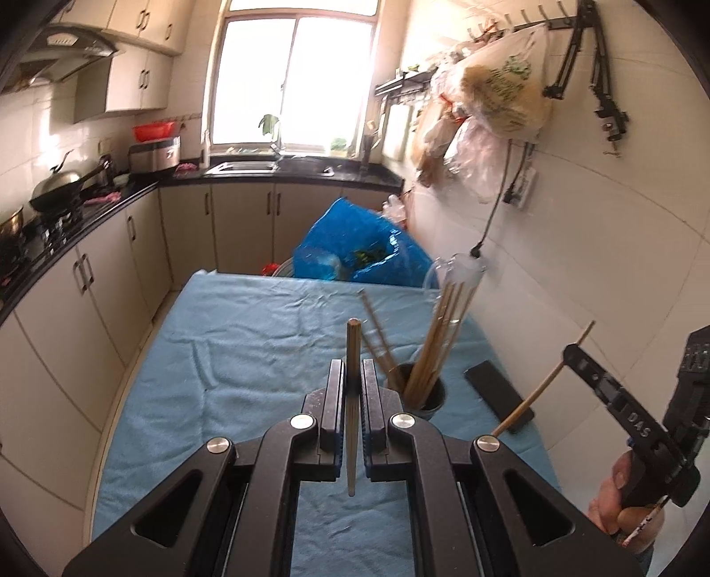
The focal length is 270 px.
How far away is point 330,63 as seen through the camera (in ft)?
4.684

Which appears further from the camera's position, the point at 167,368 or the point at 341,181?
the point at 341,181

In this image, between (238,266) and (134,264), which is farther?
(238,266)

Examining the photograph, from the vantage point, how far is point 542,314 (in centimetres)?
53.1

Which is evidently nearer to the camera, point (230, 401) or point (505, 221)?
point (230, 401)

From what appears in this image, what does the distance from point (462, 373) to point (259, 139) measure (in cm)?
203.3

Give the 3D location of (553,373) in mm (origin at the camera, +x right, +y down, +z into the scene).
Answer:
(169, 64, 177)

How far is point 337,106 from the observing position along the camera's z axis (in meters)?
1.645

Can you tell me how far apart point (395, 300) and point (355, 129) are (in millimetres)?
1683

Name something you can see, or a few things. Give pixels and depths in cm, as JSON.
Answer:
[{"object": "blue cloth-covered table", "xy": [249, 351], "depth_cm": 45.1}, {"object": "blue plastic bag", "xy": [360, 249], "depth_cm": 94.1}, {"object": "dark grey utensil cup", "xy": [424, 402], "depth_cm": 34.6}]

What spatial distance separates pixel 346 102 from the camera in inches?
64.24

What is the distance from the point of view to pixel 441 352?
1.144 ft

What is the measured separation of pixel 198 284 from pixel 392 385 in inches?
19.77

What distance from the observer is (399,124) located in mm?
1394

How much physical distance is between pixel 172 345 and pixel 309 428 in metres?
0.470

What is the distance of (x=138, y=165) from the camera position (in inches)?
41.83

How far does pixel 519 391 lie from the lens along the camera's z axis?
57.8 centimetres

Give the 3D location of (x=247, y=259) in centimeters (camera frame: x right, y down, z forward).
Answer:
(-64.6, -22.9, 158.3)
